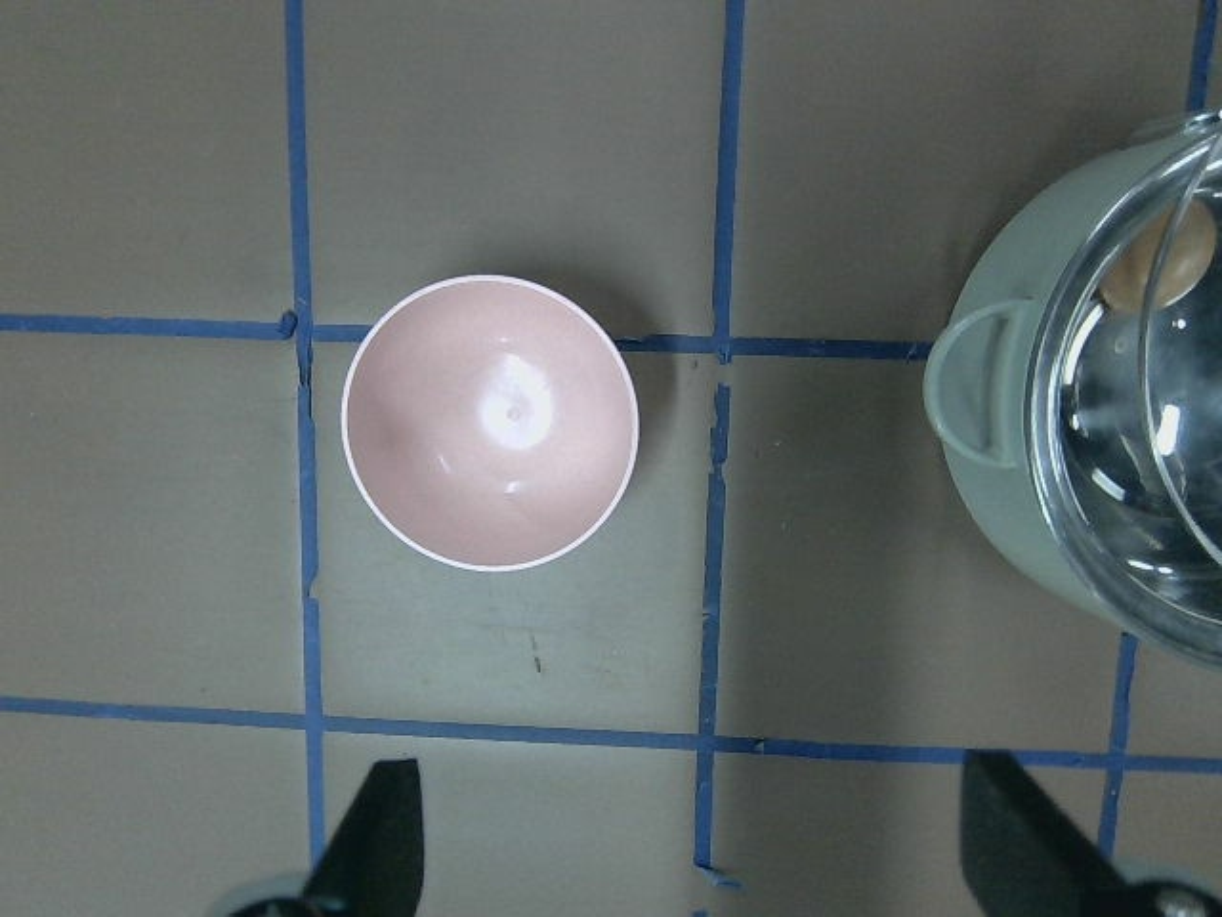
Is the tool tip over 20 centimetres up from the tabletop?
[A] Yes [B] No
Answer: A
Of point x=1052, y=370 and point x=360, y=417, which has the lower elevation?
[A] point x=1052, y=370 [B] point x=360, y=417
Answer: B
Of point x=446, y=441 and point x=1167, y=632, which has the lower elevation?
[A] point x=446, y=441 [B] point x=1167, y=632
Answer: A
